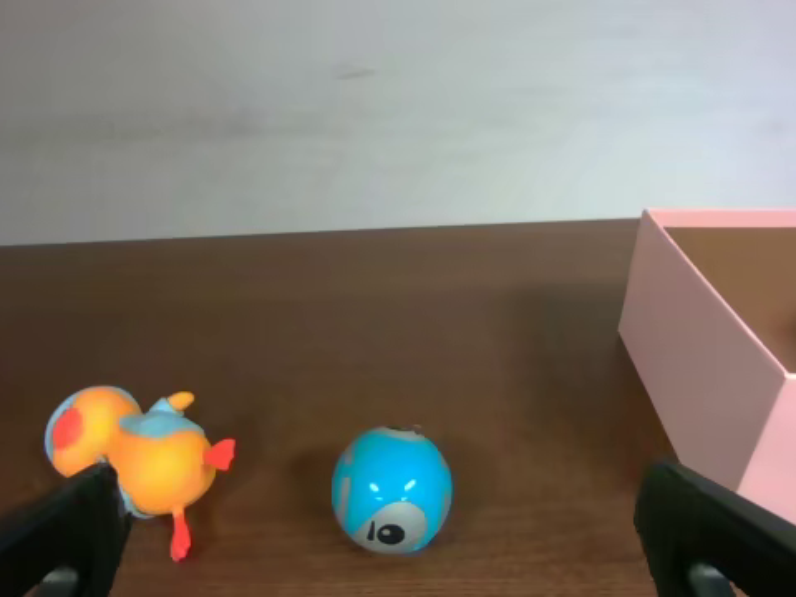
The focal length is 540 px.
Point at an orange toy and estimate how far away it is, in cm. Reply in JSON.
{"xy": [155, 446], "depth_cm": 27.3}
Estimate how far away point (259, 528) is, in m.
0.285
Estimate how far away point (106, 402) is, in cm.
30.0
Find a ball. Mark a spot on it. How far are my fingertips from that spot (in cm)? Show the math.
Where the fingertips would meet: pixel (381, 490), depth ≈ 9.5 cm
Ball: pixel (390, 473), depth ≈ 24.4 cm
Forward = object depth − fingertip depth = 24.4 − 9.5 = 14.9 cm
Right of the fingertips ≈ 0.3 cm
Down from the fingertips ≈ 4.5 cm
Straight-line distance = √(forward² + right² + down²) = √(14.9² + 0.3² + 4.5²) = 15.6 cm
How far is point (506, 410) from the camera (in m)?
0.355
